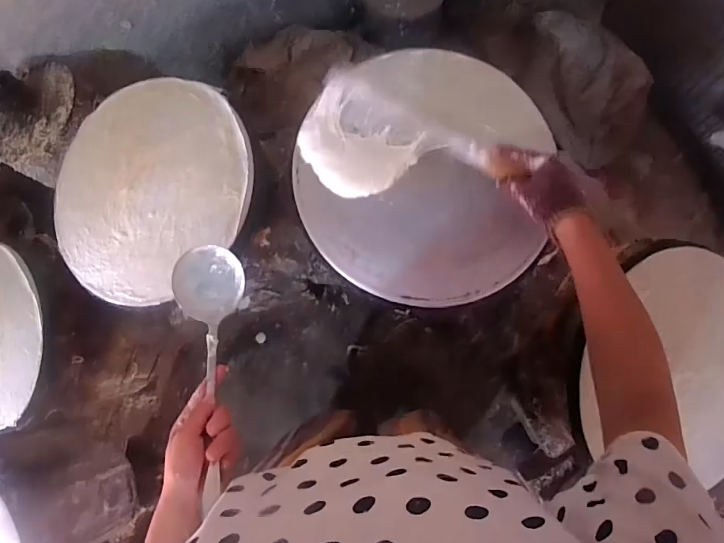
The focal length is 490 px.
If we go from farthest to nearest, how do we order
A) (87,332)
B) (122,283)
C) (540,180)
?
(87,332), (122,283), (540,180)

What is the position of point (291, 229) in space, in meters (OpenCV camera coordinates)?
(-0.135, -0.082, 0.932)

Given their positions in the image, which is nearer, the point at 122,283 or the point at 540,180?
the point at 540,180

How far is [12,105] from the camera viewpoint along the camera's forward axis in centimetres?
80.7

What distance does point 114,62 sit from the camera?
1.068 m

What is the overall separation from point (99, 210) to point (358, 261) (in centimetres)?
42.2

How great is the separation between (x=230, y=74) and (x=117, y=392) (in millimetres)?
1017

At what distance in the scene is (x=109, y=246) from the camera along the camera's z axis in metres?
0.688

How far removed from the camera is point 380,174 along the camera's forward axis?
650 millimetres

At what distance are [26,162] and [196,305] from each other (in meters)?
0.662

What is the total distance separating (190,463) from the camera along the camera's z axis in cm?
41.7

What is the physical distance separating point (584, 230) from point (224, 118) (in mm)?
520

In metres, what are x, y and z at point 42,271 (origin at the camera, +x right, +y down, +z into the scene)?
(-0.587, -0.005, 0.757)

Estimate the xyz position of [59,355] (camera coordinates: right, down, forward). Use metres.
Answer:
(-0.547, 0.152, 0.750)

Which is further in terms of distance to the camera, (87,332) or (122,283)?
(87,332)

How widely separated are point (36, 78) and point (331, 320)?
106.2 cm

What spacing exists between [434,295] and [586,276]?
228 millimetres

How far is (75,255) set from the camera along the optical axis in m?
0.697

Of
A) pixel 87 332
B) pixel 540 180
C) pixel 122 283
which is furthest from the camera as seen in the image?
pixel 87 332

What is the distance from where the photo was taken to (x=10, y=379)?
686mm

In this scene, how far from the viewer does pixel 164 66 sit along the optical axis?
1.186 m

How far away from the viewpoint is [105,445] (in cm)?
108.7
